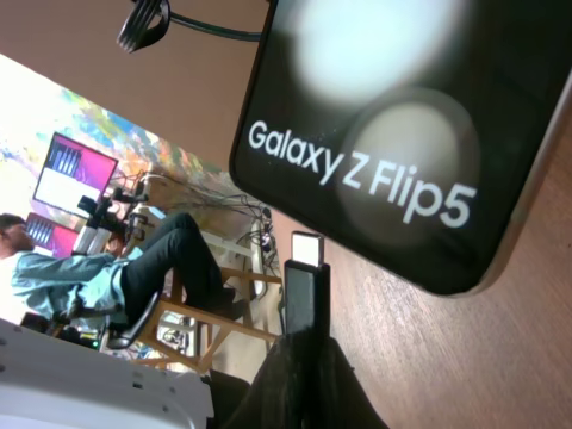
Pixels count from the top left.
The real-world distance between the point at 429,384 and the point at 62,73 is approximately 72 cm.
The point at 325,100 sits 8 cm from the camera.
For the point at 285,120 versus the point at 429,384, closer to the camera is the point at 285,120.
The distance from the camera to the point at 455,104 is 6 cm.
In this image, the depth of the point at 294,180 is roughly 8 cm.
